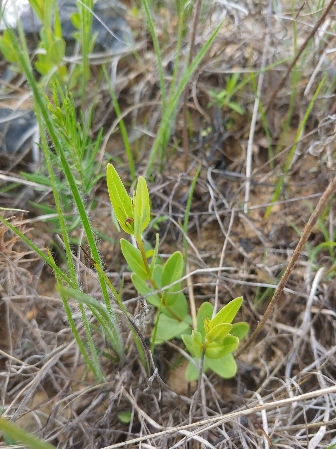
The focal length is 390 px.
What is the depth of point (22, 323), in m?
0.183
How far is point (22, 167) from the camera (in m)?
0.237
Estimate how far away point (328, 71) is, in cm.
24.5
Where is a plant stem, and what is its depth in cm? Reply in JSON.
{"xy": [151, 279], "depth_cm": 15.7}
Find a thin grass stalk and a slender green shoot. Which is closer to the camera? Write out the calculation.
Thin grass stalk: at (60, 153), depth ≈ 11.8 cm
Slender green shoot: at (176, 98), depth ≈ 17.9 cm
Comparison: 11.8 < 17.9
Closer: thin grass stalk
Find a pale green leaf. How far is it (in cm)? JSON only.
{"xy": [119, 200], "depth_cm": 13.5}
